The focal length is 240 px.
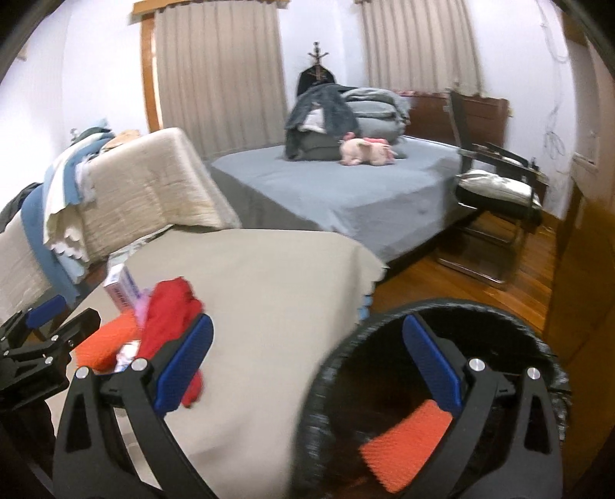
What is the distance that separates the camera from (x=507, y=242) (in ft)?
3.748

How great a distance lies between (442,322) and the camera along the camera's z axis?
282mm

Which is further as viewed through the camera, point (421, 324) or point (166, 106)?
point (166, 106)

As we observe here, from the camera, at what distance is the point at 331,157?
4.680 ft

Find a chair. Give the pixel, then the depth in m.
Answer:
[496, 184], 0.793 m

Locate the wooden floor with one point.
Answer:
(530, 268)

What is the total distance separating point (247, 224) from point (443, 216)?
43.30 inches

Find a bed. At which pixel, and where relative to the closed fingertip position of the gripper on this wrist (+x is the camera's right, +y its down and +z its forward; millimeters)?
(346,192), offset (133, -253, 699)

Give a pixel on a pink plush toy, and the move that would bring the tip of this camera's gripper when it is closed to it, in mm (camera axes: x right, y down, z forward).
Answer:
[365,151], offset (303, -578, 1040)

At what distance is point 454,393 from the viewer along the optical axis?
0.056 m

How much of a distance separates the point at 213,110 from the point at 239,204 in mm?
1486

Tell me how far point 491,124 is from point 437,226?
1419 millimetres

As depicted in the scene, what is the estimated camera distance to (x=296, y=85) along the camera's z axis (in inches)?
93.51

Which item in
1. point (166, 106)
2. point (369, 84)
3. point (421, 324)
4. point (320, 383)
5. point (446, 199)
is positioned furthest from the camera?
point (369, 84)

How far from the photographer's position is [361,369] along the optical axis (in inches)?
9.95

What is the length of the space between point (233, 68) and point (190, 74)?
482 millimetres

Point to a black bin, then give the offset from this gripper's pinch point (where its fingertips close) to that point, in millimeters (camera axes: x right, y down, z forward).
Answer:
(384, 326), offset (94, 57, 146)

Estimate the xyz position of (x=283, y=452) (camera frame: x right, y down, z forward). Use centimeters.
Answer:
(-2.5, 19.9, 16.9)

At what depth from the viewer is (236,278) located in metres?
0.407

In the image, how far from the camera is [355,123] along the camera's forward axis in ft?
4.152

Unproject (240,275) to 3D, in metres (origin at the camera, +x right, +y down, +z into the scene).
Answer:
(-0.123, 0.043, 0.413)

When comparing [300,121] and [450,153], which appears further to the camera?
[450,153]
